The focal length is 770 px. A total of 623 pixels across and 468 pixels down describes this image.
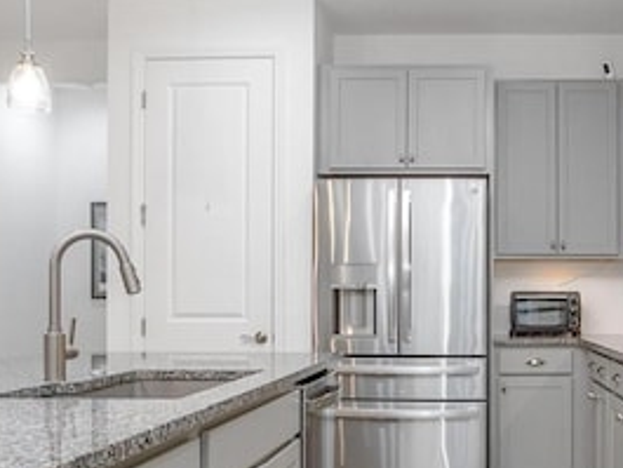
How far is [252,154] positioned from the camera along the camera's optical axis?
14.2ft

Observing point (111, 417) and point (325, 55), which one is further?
point (325, 55)

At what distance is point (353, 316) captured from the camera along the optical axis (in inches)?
159

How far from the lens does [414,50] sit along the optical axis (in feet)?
15.8

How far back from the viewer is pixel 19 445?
44.9 inches

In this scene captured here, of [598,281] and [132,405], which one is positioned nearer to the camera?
[132,405]

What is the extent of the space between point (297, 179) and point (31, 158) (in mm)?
2642

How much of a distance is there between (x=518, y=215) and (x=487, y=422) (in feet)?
4.04

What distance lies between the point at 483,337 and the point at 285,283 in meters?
1.10

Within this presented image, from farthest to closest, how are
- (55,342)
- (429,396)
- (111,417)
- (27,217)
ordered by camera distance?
(27,217), (429,396), (55,342), (111,417)

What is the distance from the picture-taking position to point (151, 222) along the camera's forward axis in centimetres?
441

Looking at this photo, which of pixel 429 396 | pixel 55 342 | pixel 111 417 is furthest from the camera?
pixel 429 396

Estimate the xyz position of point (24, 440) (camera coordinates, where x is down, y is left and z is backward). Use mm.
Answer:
(299, 397, -1177)

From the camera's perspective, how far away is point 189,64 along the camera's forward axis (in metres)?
4.43

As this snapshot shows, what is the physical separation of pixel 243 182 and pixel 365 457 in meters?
1.60

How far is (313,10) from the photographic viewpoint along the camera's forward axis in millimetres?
4294

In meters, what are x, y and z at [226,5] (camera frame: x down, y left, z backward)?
(-1.20, 0.41, -4.41)

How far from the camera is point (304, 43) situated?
14.1 feet

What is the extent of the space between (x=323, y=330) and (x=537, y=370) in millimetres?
1199

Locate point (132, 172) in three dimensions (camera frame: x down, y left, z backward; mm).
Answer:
(-309, 915, -4453)

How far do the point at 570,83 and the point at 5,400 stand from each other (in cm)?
365

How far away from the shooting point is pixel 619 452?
305 centimetres

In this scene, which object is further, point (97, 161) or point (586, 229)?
point (97, 161)
